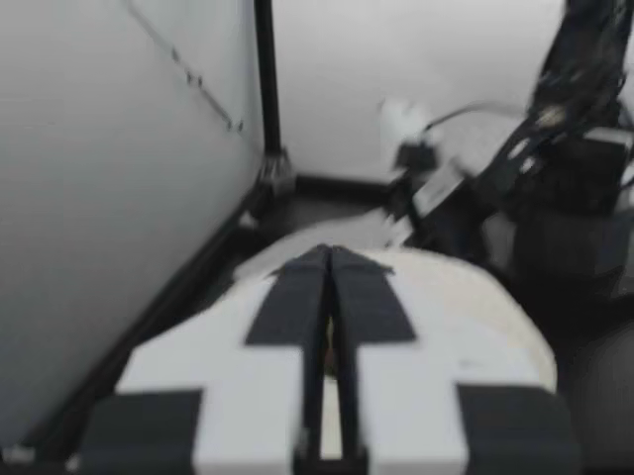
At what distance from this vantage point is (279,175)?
0.780 metres

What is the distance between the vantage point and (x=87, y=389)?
1.661 feet

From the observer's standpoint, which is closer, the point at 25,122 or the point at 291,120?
the point at 25,122

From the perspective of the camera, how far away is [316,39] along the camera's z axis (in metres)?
0.740

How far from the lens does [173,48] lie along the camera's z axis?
0.584 meters

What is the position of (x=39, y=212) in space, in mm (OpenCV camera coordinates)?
(-214, -16, 453)

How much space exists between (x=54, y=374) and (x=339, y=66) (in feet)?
1.517

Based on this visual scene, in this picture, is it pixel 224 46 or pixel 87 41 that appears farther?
pixel 224 46

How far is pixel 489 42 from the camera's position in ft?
2.313

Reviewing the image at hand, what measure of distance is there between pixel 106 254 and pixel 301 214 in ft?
0.852

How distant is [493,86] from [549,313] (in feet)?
0.968

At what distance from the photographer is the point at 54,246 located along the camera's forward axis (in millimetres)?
472

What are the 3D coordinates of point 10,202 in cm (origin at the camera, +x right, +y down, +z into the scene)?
(-22.1, -2.2, 42.8)

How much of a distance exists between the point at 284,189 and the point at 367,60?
185 mm

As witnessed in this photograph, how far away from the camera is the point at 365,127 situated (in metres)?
0.788

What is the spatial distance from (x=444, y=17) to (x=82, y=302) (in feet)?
1.555

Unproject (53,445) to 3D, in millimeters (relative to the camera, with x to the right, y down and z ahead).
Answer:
(-209, 157, 466)

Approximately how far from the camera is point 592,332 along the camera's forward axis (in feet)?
1.739

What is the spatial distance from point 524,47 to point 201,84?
35.6 cm

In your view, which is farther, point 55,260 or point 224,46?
point 224,46

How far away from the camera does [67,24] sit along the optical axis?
0.456 meters
